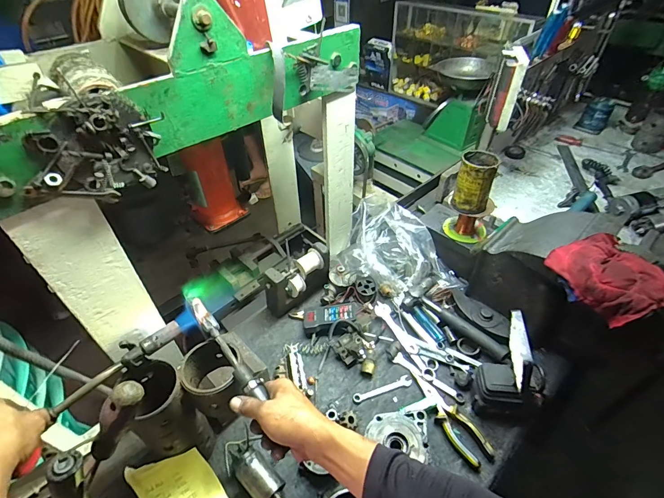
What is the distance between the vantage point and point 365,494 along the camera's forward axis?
0.377m

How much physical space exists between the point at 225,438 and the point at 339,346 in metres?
0.281

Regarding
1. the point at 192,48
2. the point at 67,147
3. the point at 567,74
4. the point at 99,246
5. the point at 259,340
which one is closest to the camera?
the point at 67,147

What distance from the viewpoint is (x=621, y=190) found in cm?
120.6

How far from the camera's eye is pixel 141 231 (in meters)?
2.394

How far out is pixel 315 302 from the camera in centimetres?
89.8

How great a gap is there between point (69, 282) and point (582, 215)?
98.3 cm

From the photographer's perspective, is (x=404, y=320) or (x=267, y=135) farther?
(x=267, y=135)

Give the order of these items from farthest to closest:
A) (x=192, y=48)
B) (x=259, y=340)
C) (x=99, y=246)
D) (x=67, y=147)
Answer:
1. (x=259, y=340)
2. (x=99, y=246)
3. (x=192, y=48)
4. (x=67, y=147)

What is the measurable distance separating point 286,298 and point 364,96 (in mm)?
1675

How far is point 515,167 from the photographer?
1353 mm

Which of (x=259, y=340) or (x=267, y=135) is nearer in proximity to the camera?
(x=259, y=340)

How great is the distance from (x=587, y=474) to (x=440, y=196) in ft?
4.211

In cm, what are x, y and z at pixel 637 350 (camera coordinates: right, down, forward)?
(57.9, 19.3, 67.8)

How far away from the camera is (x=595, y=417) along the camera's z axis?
1445 mm

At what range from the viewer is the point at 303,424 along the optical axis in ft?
1.360

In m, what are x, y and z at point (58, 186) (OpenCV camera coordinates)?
(-0.404, -0.093, 0.528)

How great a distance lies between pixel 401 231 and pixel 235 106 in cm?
48.2

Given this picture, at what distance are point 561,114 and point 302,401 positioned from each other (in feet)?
6.065

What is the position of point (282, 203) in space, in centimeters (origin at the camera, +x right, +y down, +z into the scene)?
(-19.4, -17.8, 139.8)

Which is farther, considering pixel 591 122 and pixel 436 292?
pixel 591 122

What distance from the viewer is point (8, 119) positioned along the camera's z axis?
472mm

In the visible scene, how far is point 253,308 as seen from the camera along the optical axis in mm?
1134
